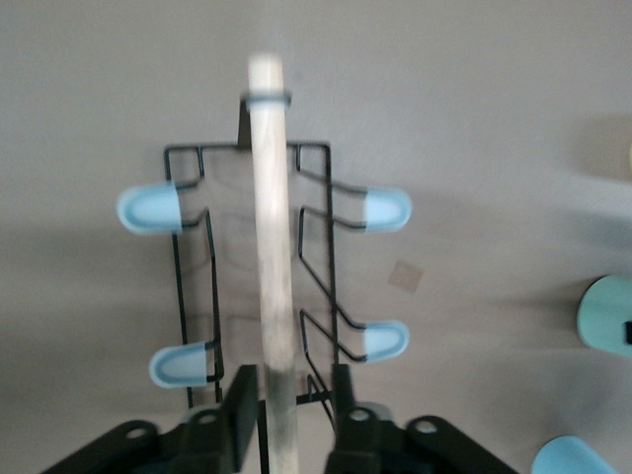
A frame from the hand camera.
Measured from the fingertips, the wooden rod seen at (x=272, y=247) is 6.3 cm away.
